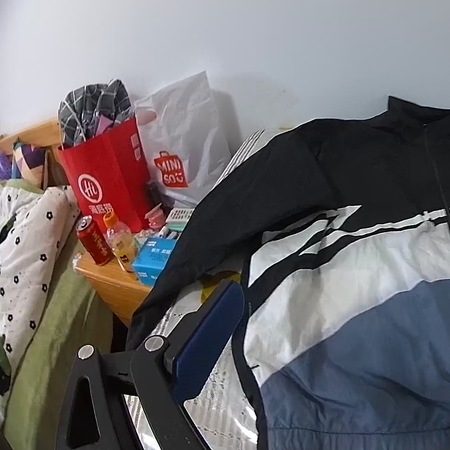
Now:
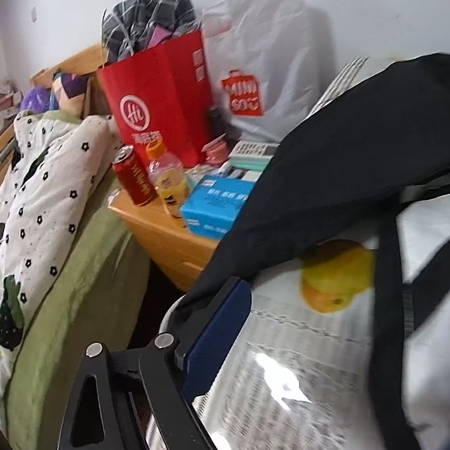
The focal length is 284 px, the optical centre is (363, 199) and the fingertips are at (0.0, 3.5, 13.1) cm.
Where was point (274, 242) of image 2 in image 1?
[184, 272]
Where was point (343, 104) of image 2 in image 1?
[232, 178]
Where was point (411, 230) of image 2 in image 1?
[256, 259]
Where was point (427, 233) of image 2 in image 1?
[266, 260]
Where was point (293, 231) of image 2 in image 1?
[194, 265]
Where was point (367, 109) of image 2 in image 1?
[247, 180]
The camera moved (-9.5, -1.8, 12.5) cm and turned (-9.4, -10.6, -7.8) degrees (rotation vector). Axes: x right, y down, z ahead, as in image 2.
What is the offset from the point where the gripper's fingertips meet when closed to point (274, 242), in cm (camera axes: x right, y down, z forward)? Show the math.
Same point in image 1: (184, 272)
Lens distortion: too large to triangulate
Depth ≈ 18.6 cm
Right of the camera ≈ -6.1 cm
Down from the camera ≈ 2.9 cm
From the fingertips = (right, down, depth) - fingertips = (-6.1, 2.9, 18.6) - (0.0, 3.5, 13.1) = (-6.1, -0.6, 5.5) cm
Would the fingertips close on that exact spot? no
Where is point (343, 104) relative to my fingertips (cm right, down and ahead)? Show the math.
Same point in image 1: (232, 178)
Lens distortion: too large to triangulate
Depth ≈ 31.4 cm
Right of the camera ≈ -2.4 cm
Down from the camera ≈ -11.0 cm
From the fingertips = (right, down, depth) - fingertips = (-2.4, -11.0, 31.4) - (0.0, 3.5, 13.1) = (-2.4, -14.5, 18.3) cm
Would the fingertips close on that exact spot? no
